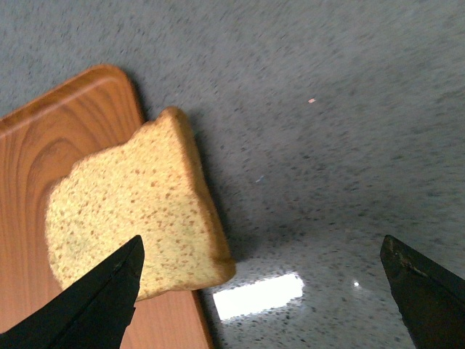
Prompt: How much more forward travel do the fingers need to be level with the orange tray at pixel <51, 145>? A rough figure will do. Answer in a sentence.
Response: Moving straight along its axis, the tool tip reaches the level of the orange tray at pixel <51, 145> after 153 millimetres.

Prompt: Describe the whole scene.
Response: A slice of bread with a browned crust rests on a brown, wood-look board at the left. The board sits on a dark grey speckled surface, with a small bright white patch beside it. Two dark gripper fingers reach in from the bottom of the view.

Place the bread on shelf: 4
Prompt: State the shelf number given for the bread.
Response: Shelf 4

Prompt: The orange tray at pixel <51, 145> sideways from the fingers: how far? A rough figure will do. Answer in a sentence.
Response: With respect to the gripper tips, the lateral displacement of the orange tray at pixel <51, 145> is 166 millimetres to the left.

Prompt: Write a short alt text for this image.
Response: A slice of bread lies on a brown board on a dark speckled surface, with two dark gripper fingers in the foreground.

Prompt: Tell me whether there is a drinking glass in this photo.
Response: No, there isn't one.

